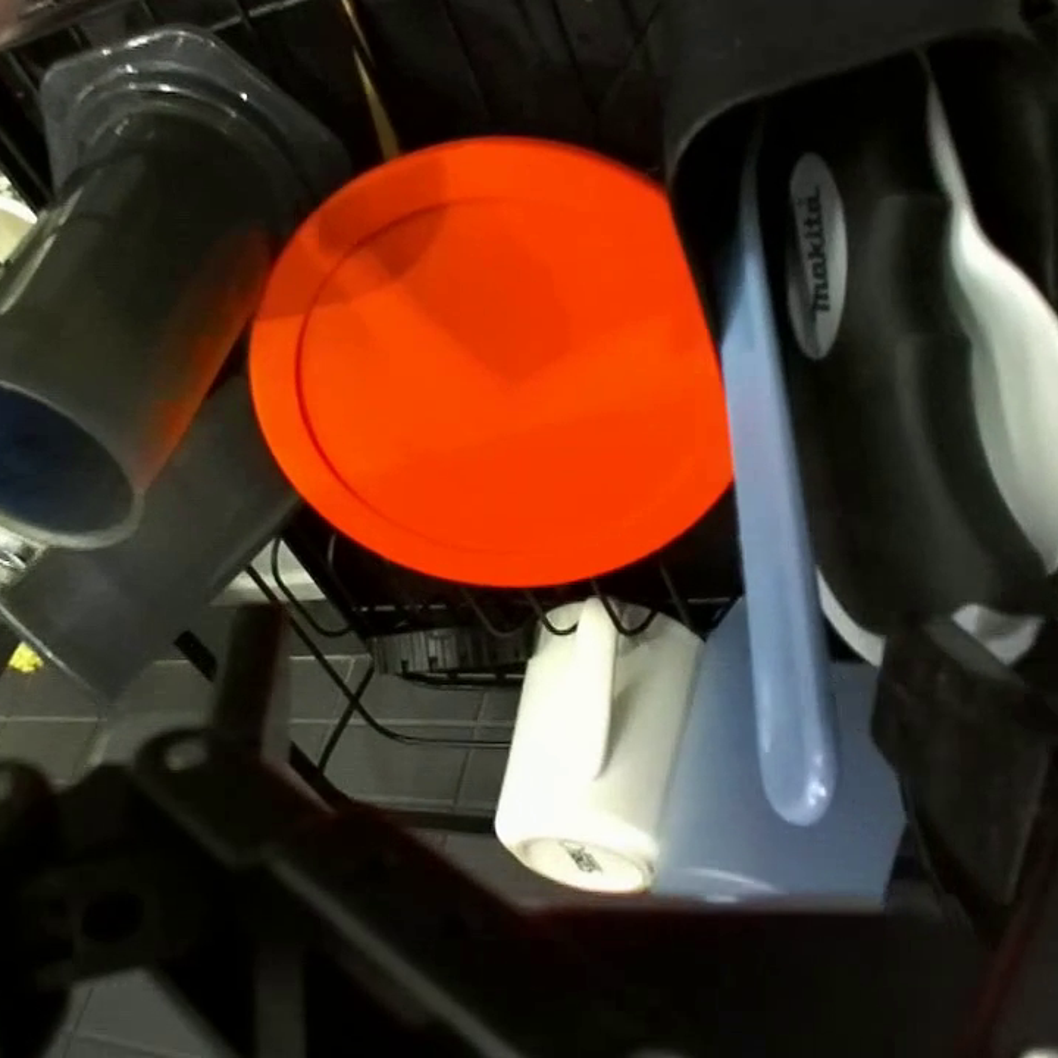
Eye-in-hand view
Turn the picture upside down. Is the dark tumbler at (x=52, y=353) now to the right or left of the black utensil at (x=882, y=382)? Right
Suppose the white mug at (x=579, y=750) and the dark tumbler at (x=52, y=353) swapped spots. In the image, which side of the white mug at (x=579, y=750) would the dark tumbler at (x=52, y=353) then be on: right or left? Right
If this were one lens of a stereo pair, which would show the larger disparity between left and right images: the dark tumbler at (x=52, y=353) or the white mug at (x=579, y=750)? The dark tumbler
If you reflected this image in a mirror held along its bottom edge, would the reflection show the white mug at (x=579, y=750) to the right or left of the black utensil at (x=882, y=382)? Left
